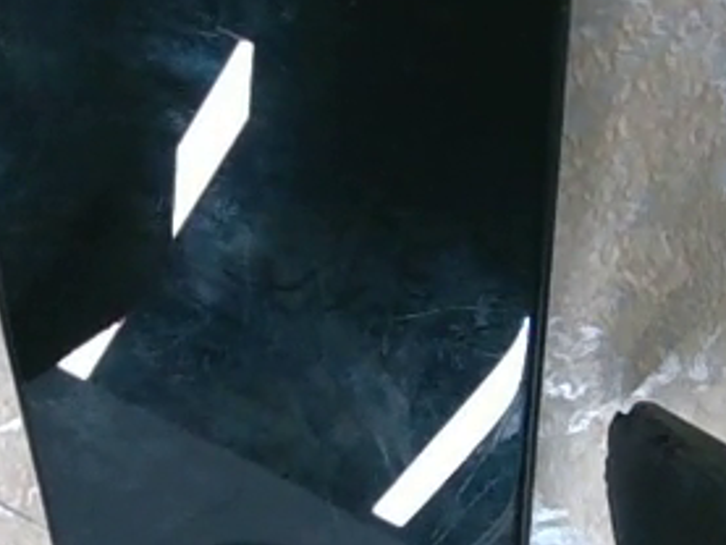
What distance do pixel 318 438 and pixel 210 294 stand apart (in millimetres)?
26

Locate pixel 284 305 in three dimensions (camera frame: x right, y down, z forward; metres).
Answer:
(-0.010, 0.004, 0.144)

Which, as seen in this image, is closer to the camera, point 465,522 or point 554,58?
point 554,58

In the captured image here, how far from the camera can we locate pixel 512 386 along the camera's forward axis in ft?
0.494

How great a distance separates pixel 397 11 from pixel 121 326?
54mm

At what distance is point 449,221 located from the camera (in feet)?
0.452

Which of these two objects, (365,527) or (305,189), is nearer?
(305,189)

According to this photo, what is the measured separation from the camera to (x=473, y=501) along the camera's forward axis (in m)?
0.159

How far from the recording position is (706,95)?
137 millimetres

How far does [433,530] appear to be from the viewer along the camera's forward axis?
16.2cm

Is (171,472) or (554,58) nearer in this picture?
(554,58)

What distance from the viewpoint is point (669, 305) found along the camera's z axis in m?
0.151

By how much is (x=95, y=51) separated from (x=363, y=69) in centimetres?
3.1

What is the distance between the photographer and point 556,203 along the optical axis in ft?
0.453

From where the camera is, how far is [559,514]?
0.170 m

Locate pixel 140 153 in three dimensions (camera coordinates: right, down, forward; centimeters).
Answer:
(-2.7, -1.4, 13.5)

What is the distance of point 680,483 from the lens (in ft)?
0.405

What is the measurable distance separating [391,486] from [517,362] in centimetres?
2.6

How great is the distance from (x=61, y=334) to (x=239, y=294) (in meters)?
0.025

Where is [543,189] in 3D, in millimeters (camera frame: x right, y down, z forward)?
(21, -10, 135)

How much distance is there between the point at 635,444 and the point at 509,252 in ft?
0.091
